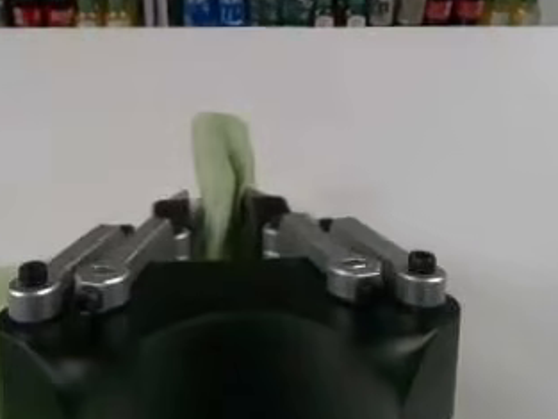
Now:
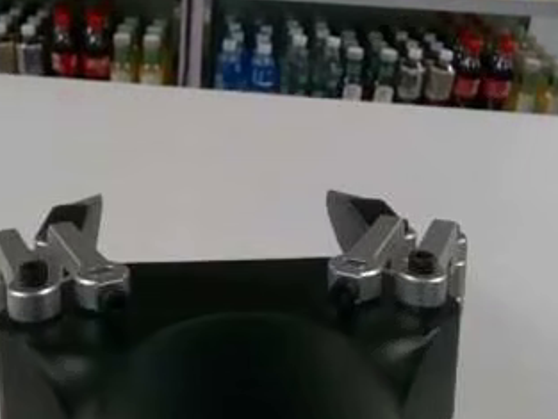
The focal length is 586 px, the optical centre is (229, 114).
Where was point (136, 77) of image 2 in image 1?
[102, 26]
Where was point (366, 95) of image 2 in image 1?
[338, 26]
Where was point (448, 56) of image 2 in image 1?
out of view
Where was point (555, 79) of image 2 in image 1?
out of view
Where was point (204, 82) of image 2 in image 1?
[172, 26]
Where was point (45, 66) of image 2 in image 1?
[8, 23]
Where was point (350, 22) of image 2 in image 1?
out of view
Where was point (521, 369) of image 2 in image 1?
[474, 278]
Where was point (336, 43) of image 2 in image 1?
out of view
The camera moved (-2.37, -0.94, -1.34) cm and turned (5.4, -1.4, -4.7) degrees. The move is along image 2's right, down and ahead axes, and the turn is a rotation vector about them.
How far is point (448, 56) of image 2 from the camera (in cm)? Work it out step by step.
Same point in image 1: out of view, so can't triangulate
Depth ≈ 137.4 cm
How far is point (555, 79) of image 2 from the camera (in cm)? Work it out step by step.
Same point in image 1: out of view, so can't triangulate
Depth ≈ 137.1 cm
